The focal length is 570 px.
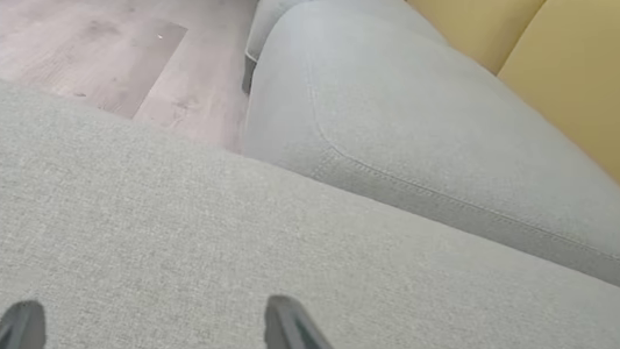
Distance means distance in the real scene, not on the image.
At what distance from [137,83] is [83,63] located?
0.168 metres

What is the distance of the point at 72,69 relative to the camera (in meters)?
1.533

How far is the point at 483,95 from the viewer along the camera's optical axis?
118.2 centimetres

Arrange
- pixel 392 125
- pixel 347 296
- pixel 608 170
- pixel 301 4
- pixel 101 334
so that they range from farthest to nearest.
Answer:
pixel 301 4, pixel 608 170, pixel 392 125, pixel 347 296, pixel 101 334

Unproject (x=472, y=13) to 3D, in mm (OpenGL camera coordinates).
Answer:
(486, 493, -2070)

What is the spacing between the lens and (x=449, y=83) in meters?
1.176

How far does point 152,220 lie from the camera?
0.322 meters

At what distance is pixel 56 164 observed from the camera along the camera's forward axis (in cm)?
33.9

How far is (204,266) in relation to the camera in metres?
0.301

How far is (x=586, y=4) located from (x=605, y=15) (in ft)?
0.330

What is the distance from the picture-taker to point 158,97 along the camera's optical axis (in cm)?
160.7

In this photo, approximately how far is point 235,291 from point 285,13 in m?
1.481

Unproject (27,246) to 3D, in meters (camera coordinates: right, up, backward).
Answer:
(-0.136, -0.033, -0.256)

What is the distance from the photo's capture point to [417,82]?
1071mm

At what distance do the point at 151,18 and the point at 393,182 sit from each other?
6.235ft

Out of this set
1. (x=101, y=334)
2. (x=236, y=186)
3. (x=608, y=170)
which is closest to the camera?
(x=101, y=334)

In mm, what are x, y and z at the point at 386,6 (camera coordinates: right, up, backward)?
(233, 546, -2115)

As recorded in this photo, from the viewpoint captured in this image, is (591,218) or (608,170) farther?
(608,170)

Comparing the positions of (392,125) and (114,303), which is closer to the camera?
(114,303)

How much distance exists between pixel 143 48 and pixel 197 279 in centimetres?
179.9

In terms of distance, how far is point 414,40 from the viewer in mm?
1539

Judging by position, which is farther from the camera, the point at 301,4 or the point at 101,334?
the point at 301,4

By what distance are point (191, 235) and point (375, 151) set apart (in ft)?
1.452
